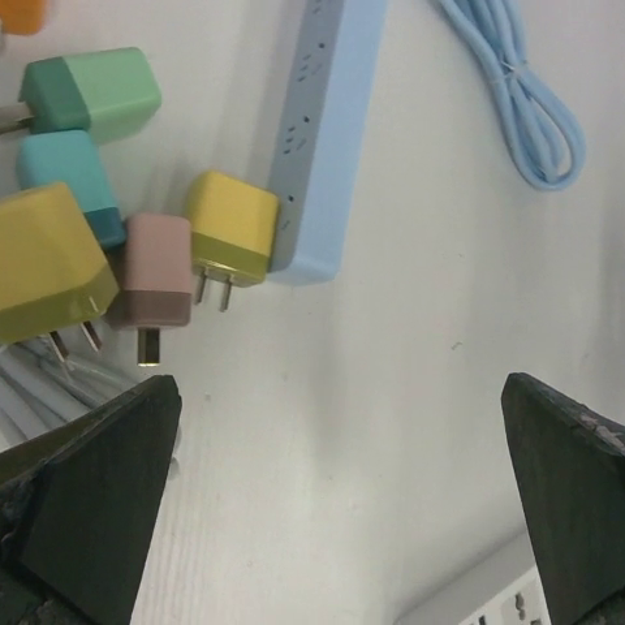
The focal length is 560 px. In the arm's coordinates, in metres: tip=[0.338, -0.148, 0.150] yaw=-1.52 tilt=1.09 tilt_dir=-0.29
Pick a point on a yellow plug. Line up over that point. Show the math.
Yellow plug: pixel (18, 246)
Spot straight below the gripper: (182, 380)
Error right in the image ≈ -0.073 m
Error up in the image ≈ 0.045 m
Image right, in the arm's axes = (cos(yaw), sin(yaw)) = (cos(-1.52), sin(-1.52)) = (0.051, -0.999)
Image up, in the arm's axes = (-sin(yaw), cos(yaw)) = (0.999, 0.051)
Move = error right × image right + error up × image up = -0.073 × (0.051, -0.999) + 0.045 × (0.999, 0.051) = (0.041, 0.075) m
Target = tip + move = (0.338, -0.148) + (0.041, 0.075) = (0.379, -0.073) m
Distance to move = √(0.041² + 0.075²) = 0.085 m
Lined up before moving (within 0.02 m)? 0.085 ≥ 0.02, so no
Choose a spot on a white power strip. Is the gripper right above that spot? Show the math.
White power strip: pixel (494, 598)
Spot straight below the gripper: (182, 380)
Error right in the image ≈ 0.179 m
Error up in the image ≈ -0.129 m
Image right, in the arm's axes = (cos(yaw), sin(yaw)) = (cos(-1.52), sin(-1.52)) = (0.051, -0.999)
Image up, in the arm's axes = (-sin(yaw), cos(yaw)) = (0.999, 0.051)
Move = error right × image right + error up × image up = 0.179 × (0.051, -0.999) + (-0.129) × (0.999, 0.051) = (-0.120, -0.185) m
Target = tip + move = (0.338, -0.148) + (-0.120, -0.185) = (0.218, -0.333) m
Distance to move = √((-0.120)² + (-0.185)²) = 0.221 m
Lined up (within 0.02 m)? 0.221 ≥ 0.02, so no
